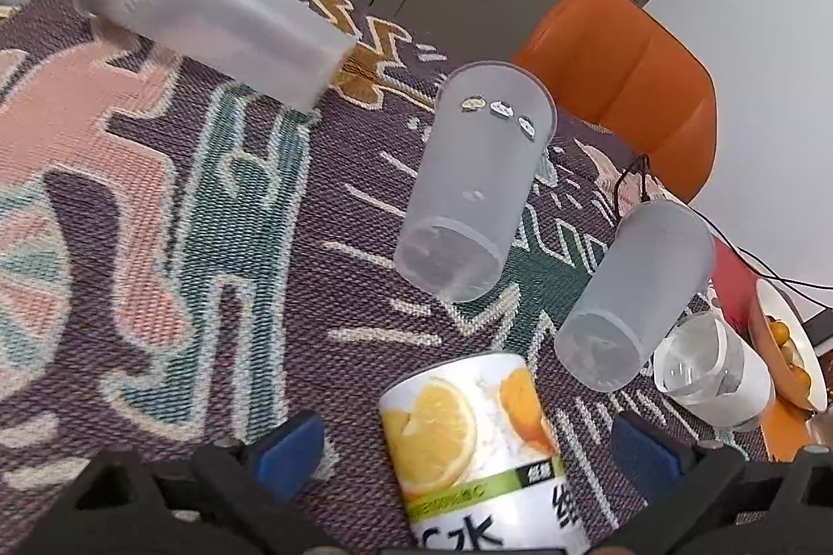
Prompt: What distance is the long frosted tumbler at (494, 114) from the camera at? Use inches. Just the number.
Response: 10.6

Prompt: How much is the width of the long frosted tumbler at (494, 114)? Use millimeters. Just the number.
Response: 60

